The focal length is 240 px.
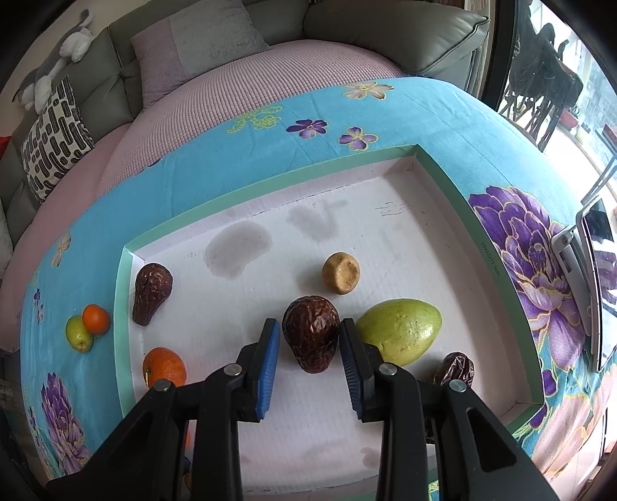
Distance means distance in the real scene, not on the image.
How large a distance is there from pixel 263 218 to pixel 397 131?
0.183 metres

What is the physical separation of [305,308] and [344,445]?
96 mm

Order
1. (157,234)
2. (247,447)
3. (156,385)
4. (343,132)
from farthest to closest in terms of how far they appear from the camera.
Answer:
(343,132), (157,234), (247,447), (156,385)

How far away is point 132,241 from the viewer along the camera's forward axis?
7.09 inches

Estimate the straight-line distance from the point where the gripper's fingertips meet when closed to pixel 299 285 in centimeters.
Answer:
4.5

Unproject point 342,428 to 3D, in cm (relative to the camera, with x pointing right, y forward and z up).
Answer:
(2.2, 12.3, -10.4)

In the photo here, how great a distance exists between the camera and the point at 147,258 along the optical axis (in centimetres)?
20.5

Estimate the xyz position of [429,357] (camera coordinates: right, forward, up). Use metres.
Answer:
(0.080, 0.132, -0.060)

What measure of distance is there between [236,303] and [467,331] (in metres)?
0.169

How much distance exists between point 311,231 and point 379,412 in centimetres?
14.3

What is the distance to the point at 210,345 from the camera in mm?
159

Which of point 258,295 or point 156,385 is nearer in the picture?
point 156,385

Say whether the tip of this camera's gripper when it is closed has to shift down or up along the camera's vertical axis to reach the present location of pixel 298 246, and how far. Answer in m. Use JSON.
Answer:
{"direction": "up", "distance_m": 0.051}

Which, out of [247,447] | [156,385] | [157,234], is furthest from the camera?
[157,234]

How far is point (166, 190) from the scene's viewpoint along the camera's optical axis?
251 mm

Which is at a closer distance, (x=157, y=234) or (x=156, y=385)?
(x=156, y=385)

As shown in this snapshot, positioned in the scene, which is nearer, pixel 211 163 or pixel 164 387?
pixel 164 387

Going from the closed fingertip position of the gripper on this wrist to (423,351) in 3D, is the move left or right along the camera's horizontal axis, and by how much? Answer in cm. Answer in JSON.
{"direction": "right", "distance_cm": 6.3}

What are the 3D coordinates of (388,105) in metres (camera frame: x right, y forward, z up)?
(0.110, 0.252, 0.215)

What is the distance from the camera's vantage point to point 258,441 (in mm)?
126

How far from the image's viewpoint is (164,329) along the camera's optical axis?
0.559 feet

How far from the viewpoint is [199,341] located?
0.529 ft

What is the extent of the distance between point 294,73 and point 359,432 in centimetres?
52.1

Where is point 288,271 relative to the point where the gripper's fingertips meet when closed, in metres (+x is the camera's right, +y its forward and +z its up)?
(-0.015, 0.045, 0.032)

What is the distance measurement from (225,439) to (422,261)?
0.531 feet

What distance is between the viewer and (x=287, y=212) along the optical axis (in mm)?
197

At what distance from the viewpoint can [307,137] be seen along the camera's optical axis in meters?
0.242
